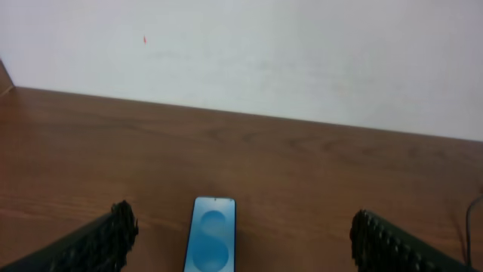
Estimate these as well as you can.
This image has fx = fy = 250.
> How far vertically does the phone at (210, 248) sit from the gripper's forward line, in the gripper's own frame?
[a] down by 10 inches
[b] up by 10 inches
[a]
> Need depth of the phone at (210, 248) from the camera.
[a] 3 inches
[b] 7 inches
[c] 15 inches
[c]
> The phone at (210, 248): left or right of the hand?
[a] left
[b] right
[a]
